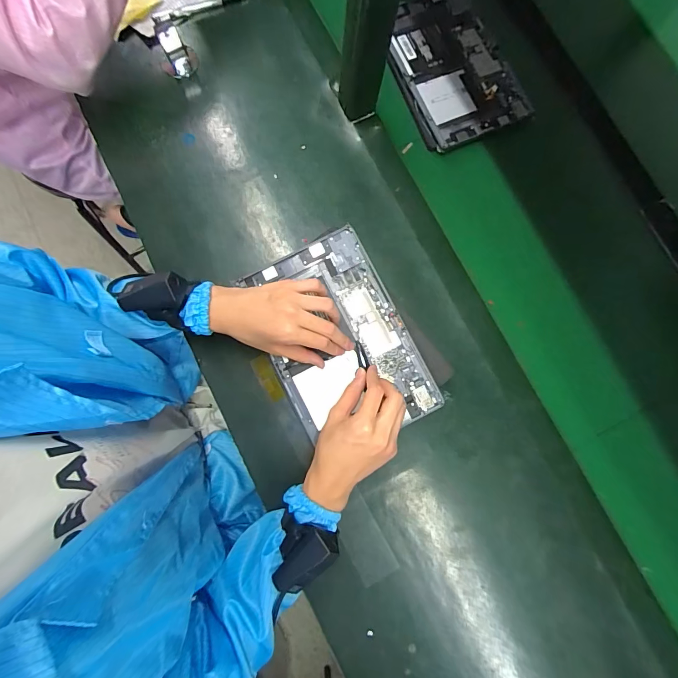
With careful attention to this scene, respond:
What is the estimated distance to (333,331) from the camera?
1.317ft

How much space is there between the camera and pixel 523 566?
1.476 ft

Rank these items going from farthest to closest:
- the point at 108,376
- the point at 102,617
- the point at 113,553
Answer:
1. the point at 108,376
2. the point at 113,553
3. the point at 102,617

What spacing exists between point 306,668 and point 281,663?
0.12 meters

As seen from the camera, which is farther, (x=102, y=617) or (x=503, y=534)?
(x=503, y=534)

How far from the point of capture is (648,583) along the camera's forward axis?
18.26 inches

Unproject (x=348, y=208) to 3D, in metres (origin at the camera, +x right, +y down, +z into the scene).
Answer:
(0.014, -0.188, 0.508)

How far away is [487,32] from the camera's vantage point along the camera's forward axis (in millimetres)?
567

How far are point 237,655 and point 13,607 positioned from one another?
0.25m

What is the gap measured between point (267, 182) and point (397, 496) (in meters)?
0.47

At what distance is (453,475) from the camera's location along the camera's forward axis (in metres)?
0.46

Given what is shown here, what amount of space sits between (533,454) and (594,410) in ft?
0.41

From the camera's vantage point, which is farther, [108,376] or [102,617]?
[108,376]

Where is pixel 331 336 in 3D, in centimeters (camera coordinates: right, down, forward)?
(-0.9, -0.3, 39.9)

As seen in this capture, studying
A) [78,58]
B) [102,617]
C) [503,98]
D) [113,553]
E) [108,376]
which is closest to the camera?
[102,617]

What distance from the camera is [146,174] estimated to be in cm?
53.1

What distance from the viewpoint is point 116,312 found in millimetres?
406

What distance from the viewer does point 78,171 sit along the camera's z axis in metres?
0.74

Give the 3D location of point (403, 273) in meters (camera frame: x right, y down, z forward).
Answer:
(0.090, -0.092, 0.495)

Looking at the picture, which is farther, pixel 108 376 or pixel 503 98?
pixel 503 98

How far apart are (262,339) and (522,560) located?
42.9 centimetres

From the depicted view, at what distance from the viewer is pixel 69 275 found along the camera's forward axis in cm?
44.3

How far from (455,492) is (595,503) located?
0.612 ft
